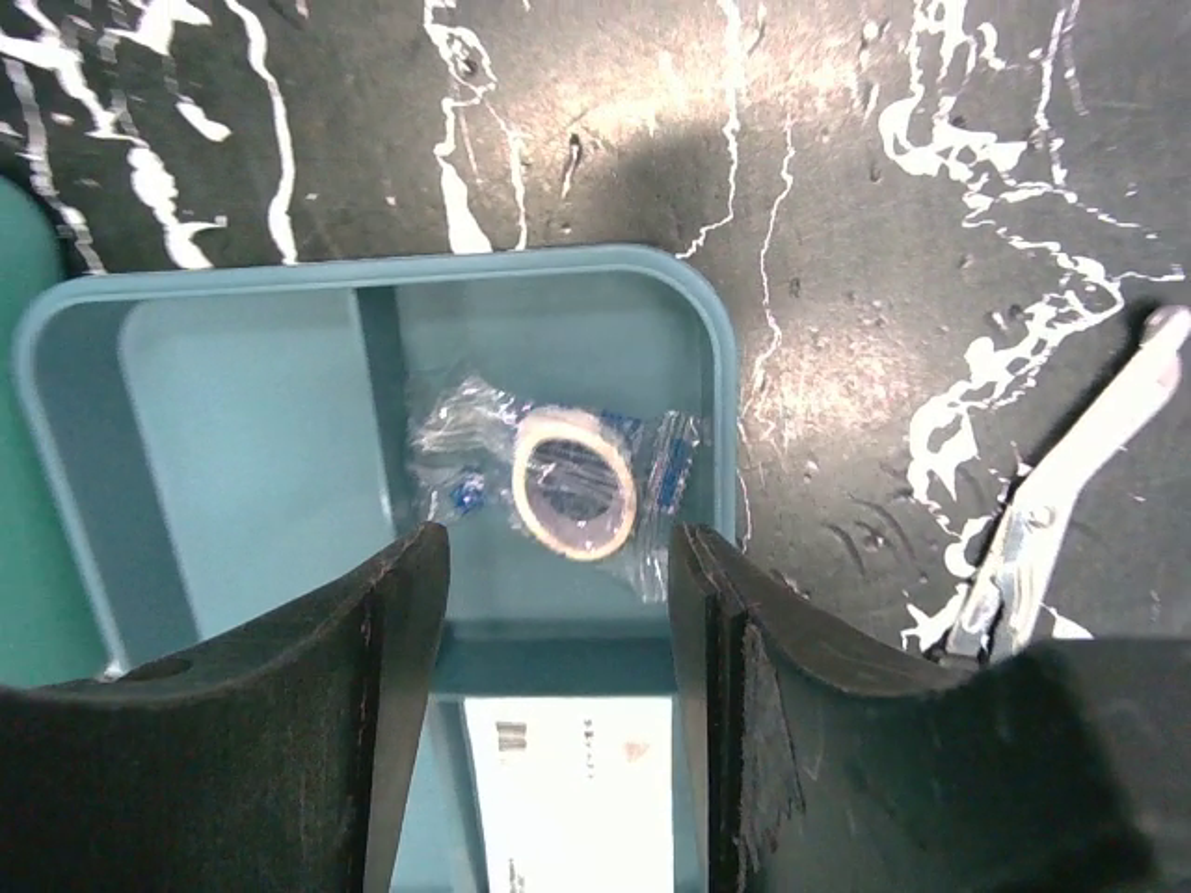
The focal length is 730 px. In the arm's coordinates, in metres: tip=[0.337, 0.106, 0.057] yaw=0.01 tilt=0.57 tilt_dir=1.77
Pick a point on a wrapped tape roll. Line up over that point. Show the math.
Wrapped tape roll: pixel (568, 488)
Going straight down, the gripper lands at: (571, 493)
Error right in the picture ≈ -0.001 m
Error up in the picture ≈ 0.001 m
Picture right, in the arm's axes = (cos(yaw), sin(yaw)) = (cos(0.01), sin(0.01)) = (1.000, 0.010)
Picture up, in the arm's axes = (-sin(yaw), cos(yaw)) = (-0.010, 1.000)
Move = error right * picture right + error up * picture up = -0.001 * (1.000, 0.010) + 0.001 * (-0.010, 1.000) = (-0.001, 0.001) m
New position = tip + move = (0.337, 0.106) + (-0.001, 0.001) = (0.336, 0.107) m
Length of the move = sqrt((-0.001)^2 + 0.001^2) = 0.001 m
Lined up before moving (within 0.02 m)? 0.001 < 0.02, so yes
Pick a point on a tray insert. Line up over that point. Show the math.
Tray insert: pixel (242, 410)
Going straight down, the gripper lands at: (571, 493)
Error right in the picture ≈ -0.087 m
Error up in the picture ≈ 0.014 m
Picture right, in the arm's axes = (cos(yaw), sin(yaw)) = (cos(0.01), sin(0.01)) = (1.000, 0.010)
Picture up, in the arm's axes = (-sin(yaw), cos(yaw)) = (-0.010, 1.000)
Move = error right * picture right + error up * picture up = -0.087 * (1.000, 0.010) + 0.014 * (-0.010, 1.000) = (-0.087, 0.013) m
New position = tip + move = (0.337, 0.106) + (-0.087, 0.013) = (0.250, 0.119) m
Length of the move = sqrt((-0.087)^2 + 0.013^2) = 0.088 m
Lined up before moving (within 0.02 m)? 0.088 >= 0.02, so no
